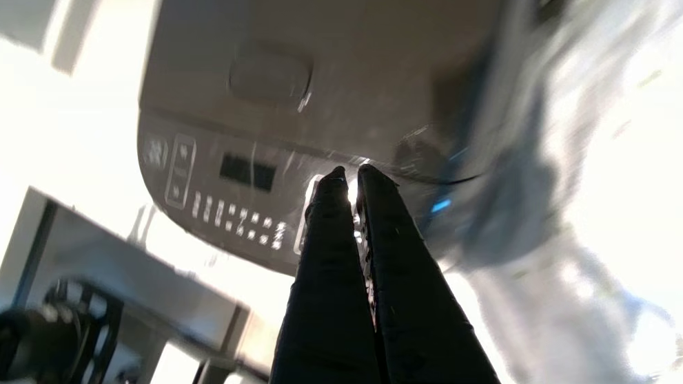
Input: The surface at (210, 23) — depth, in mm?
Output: It's about 311 millimetres away.
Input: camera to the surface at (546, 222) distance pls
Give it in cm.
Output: The camera is 36.1 centimetres from the surface at (546, 222).
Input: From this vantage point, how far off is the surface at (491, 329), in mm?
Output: Depth: 373 millimetres.
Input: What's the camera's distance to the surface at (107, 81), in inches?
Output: Roughly 23.3 inches from the viewpoint.
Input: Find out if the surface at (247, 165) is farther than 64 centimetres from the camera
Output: No
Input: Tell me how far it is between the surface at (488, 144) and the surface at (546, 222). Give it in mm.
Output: My estimate is 151 millimetres.
